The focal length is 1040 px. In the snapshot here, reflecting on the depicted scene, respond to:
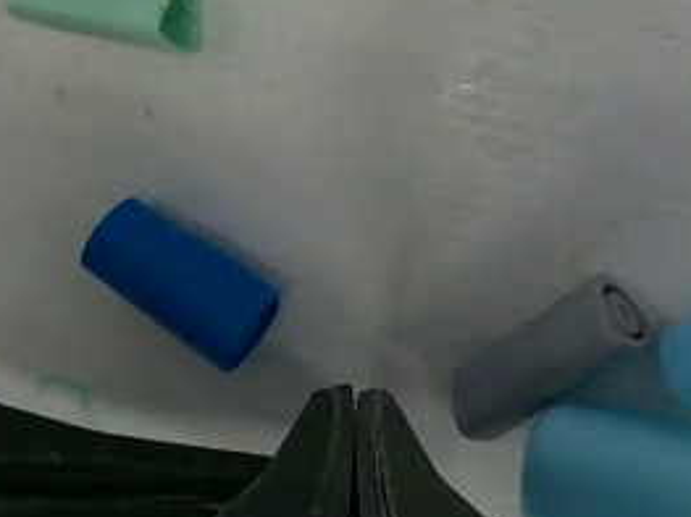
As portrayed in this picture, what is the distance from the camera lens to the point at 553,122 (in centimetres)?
14.1

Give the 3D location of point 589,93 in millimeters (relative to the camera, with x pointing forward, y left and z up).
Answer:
(138, -33, 22)

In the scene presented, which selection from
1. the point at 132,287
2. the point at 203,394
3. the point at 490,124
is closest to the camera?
the point at 490,124

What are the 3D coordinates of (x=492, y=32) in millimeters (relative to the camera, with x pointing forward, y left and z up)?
(140, -20, 31)

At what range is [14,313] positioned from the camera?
0.204 metres

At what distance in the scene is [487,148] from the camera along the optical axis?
0.483 ft

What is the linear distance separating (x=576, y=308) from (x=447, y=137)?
3.0cm

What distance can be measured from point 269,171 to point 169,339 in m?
0.042

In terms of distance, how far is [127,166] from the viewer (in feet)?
0.580

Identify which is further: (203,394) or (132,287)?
(203,394)

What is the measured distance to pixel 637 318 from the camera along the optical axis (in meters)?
0.145

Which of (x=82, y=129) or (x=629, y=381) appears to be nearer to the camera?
(x=629, y=381)

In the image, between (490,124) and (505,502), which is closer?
(490,124)

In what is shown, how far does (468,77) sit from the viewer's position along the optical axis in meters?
0.144

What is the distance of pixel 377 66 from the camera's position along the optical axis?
0.149 meters

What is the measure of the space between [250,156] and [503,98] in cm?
4.3

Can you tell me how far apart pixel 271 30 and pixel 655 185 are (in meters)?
0.060

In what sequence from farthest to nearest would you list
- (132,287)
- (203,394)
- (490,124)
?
(203,394) → (132,287) → (490,124)

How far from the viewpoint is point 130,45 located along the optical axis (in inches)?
6.56

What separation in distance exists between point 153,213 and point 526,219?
60mm

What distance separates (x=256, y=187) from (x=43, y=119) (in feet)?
0.140

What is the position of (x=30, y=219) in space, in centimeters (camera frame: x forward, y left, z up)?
(19.2, 5.8, 0.7)

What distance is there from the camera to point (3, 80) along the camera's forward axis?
181 millimetres
